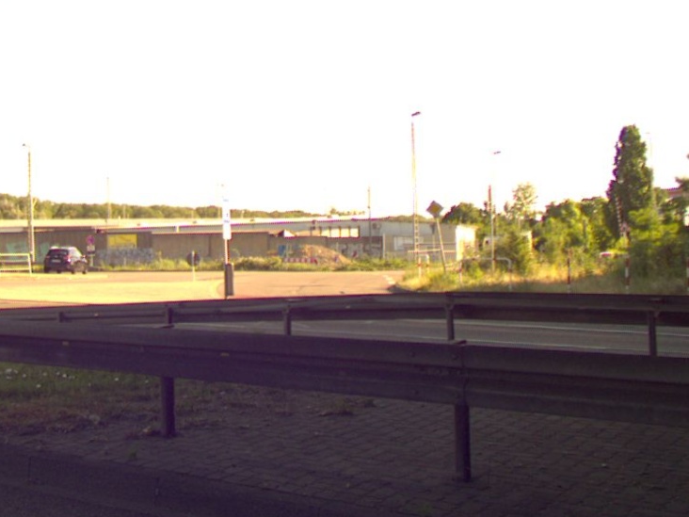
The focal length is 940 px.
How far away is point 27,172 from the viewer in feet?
239

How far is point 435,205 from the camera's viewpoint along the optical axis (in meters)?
30.3

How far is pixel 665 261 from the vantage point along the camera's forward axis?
102 ft

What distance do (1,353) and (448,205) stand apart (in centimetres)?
2475

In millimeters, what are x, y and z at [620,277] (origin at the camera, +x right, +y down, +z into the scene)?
(8032, 519, 31205)

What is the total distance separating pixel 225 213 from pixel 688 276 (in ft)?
37.3

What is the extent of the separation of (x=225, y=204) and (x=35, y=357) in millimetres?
15844

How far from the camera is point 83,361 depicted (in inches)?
240

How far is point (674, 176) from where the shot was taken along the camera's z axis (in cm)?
5482

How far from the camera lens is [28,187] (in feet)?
239

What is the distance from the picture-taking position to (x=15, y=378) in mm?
8678

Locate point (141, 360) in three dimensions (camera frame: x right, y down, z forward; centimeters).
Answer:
(-129, 63, 589)

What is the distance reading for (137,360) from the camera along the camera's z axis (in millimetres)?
5936

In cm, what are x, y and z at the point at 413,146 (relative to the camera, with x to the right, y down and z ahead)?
(425, -726, 6494)

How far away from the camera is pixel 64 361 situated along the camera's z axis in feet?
20.2
